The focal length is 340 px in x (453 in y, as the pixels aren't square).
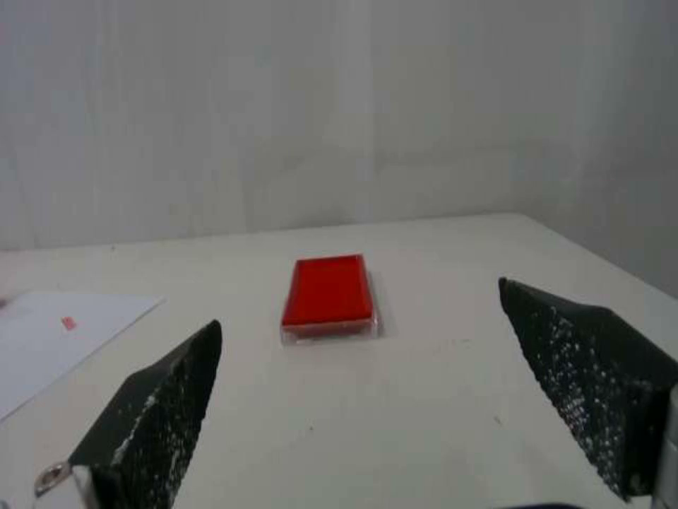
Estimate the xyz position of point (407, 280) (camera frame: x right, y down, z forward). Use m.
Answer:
(0.082, 0.021, 0.413)

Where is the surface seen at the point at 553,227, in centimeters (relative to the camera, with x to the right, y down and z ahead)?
(38.1, -3.9, 60.7)

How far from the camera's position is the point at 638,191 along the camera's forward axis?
57.3 centimetres

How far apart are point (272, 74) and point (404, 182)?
0.850 feet

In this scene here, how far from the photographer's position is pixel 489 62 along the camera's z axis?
1.809 ft

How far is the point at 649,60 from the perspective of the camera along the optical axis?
0.532m

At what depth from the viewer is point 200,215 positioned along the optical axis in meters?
0.612

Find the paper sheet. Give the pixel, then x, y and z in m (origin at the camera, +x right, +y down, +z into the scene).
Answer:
(50, 346), at (-0.281, 0.066, 0.330)

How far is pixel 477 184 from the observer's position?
59.6cm

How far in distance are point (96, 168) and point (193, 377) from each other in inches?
25.41

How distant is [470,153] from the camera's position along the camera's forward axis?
0.584 m

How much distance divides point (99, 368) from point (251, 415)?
0.158 m

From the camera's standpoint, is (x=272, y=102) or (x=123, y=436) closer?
(x=123, y=436)

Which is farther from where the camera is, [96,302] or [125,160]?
[125,160]

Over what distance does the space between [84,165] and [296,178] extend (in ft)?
1.222

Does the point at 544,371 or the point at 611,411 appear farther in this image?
the point at 544,371

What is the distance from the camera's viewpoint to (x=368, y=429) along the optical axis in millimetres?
227

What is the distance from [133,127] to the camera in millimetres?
577
